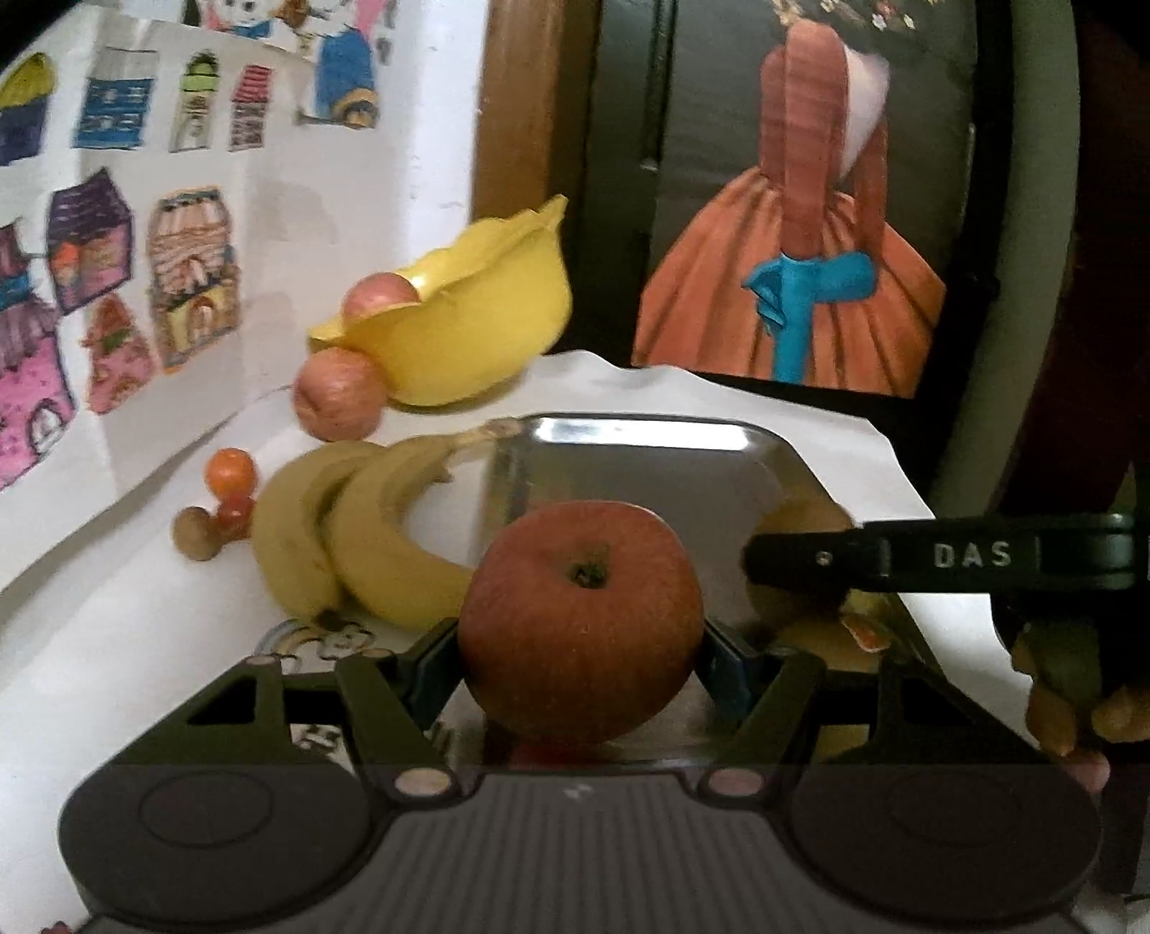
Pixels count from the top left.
Prompt: Which way, left or right, would the banana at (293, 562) travel in the picture if someone kicked it straight away from the red apple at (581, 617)?
(A) right
(B) left
Response: (B) left

Prompt: Would pushing the banana to the left, as seen from the camera, move it toward the red apple?
(A) yes
(B) no
Response: (B) no

